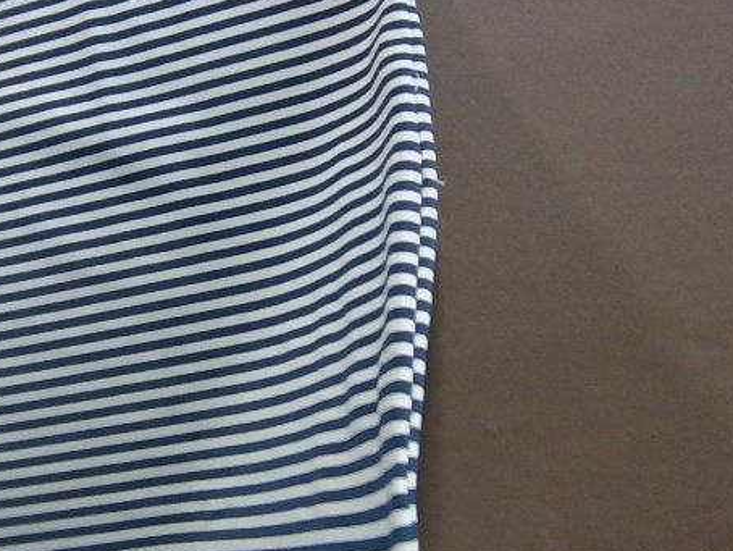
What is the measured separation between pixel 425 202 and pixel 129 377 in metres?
0.111

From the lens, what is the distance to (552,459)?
22.9cm

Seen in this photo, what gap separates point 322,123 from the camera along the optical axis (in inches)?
9.47

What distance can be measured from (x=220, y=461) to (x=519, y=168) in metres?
0.130

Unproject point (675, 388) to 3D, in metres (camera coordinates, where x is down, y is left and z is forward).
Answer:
(0.033, -0.091, 0.225)

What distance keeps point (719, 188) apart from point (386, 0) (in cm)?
11.6

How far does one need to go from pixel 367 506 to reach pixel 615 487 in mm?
76

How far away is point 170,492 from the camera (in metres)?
0.235

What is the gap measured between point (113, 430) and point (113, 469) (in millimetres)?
12

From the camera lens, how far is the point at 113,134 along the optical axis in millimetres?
245

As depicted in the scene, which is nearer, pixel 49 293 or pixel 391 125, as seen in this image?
pixel 391 125

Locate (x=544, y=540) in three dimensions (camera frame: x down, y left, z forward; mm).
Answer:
(79, -53, 228)

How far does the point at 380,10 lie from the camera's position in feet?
0.769

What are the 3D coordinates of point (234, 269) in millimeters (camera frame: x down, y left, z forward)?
(-2, 42, 240)

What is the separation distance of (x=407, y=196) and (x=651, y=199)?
2.96 inches

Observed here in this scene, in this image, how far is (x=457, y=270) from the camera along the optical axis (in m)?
0.235

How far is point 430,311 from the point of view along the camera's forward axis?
9.27 inches

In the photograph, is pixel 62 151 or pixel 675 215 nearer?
pixel 675 215

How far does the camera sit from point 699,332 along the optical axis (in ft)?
0.737

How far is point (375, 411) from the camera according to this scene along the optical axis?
8.34 inches
